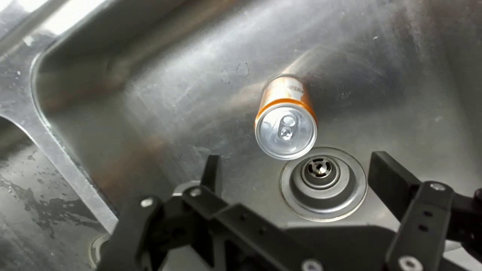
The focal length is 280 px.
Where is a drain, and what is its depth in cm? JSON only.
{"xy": [319, 210], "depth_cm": 36.3}
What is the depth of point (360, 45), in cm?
29.3
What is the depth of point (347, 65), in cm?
30.3
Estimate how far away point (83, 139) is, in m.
0.246
